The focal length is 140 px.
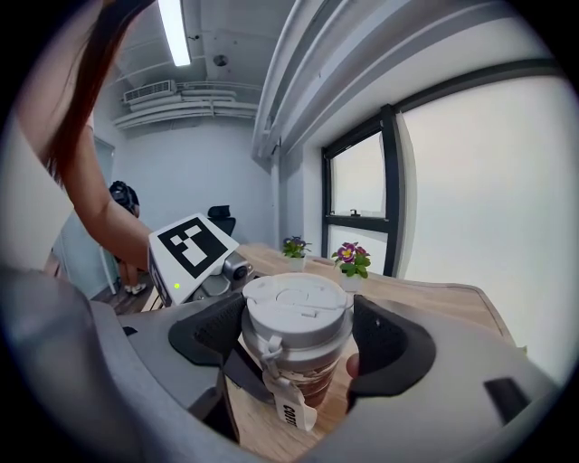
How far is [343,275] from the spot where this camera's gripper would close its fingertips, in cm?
33.5

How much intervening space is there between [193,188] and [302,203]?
6.282ft

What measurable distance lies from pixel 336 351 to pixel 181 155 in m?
2.99

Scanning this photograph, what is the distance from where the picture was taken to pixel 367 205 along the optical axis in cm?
110.6

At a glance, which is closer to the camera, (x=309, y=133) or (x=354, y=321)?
(x=354, y=321)

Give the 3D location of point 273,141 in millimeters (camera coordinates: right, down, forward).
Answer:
(-291, -1198, 1644)

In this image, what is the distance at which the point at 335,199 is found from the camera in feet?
5.04

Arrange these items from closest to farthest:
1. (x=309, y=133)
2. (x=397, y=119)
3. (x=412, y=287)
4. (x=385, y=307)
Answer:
(x=385, y=307)
(x=412, y=287)
(x=397, y=119)
(x=309, y=133)

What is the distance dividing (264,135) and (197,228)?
196.8 cm

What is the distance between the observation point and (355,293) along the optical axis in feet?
1.27

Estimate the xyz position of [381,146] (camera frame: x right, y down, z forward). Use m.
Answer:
(0.668, -0.654, 0.858)

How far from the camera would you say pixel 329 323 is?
2.44 inches

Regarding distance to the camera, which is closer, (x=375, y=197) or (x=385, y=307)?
(x=385, y=307)

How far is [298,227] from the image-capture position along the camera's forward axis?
1.71 m

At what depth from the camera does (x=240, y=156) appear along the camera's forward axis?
217.6cm

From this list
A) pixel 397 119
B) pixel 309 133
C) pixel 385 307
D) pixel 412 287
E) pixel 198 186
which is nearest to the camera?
pixel 385 307

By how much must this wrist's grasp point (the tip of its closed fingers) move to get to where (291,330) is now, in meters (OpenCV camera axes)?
(0.005, 0.000, -0.043)

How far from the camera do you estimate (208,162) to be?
6.554 feet

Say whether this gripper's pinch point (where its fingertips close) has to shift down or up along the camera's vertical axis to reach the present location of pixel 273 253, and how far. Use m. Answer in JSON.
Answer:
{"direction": "down", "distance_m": 0.091}

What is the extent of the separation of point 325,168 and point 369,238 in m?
0.96

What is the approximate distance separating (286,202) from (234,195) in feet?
3.05

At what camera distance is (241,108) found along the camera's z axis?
68.91 inches

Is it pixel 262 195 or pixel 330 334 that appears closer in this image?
pixel 330 334

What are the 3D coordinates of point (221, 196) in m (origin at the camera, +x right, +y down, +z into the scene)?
(-1.281, -0.579, 2.160)

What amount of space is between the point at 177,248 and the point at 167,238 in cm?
1.4

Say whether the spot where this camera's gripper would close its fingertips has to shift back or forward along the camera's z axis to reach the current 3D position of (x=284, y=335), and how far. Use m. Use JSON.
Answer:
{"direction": "back", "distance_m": 0.044}

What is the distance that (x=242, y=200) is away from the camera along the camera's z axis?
7.544ft
